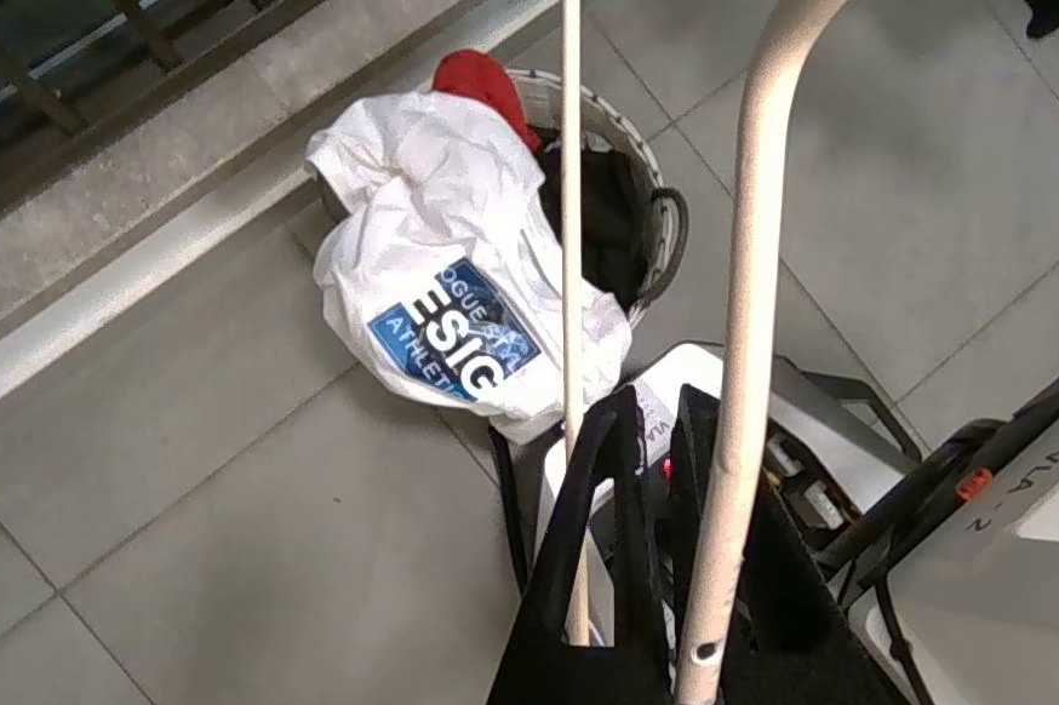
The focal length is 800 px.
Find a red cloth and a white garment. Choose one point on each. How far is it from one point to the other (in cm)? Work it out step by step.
Red cloth: at (469, 74), depth ≈ 88.1 cm
White garment: at (442, 256), depth ≈ 86.5 cm
Difference across the image ≈ 20.8 cm
Depth difference = 88.1 − 86.5 = 1.6 cm
Distance = √(difference across the image² + depth difference²) = √(20.8² + 1.6²) = 20.9 cm
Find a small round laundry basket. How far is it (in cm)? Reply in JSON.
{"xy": [539, 86], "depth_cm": 94.2}
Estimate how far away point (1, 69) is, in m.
0.744
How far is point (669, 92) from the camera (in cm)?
129.9
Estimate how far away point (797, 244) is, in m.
1.320
